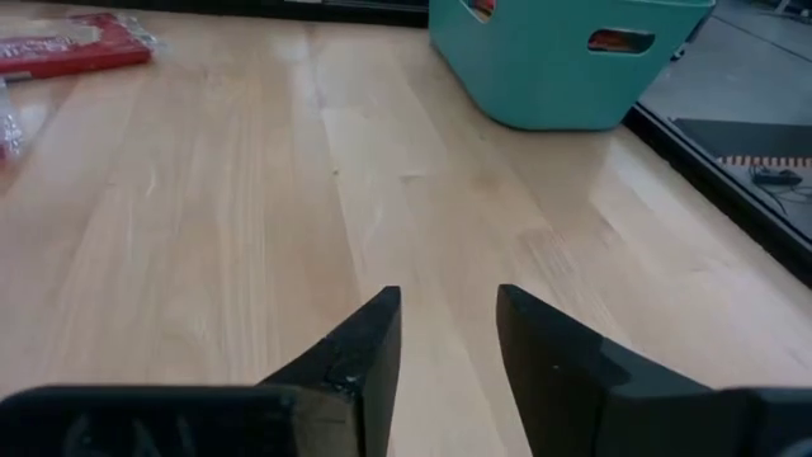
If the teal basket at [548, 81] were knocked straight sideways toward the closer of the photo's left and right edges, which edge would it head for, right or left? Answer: right
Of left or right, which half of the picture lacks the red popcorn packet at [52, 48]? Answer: right
